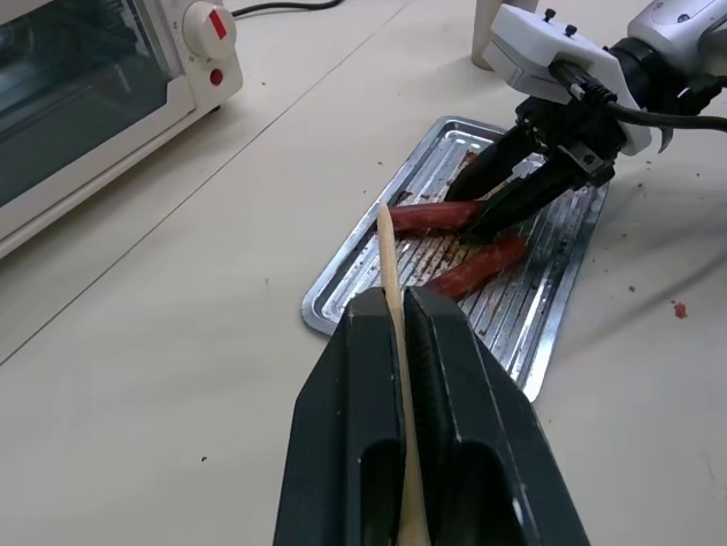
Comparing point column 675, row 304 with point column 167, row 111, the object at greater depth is point column 167, row 111.
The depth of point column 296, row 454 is 60 mm.
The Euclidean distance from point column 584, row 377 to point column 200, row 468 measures 207 mm.
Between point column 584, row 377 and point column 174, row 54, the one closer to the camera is point column 584, row 377.
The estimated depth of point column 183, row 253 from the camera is 321 mm.
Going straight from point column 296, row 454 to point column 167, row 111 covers 358 mm.
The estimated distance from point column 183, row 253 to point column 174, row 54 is 152 mm.
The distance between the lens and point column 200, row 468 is 228 mm.
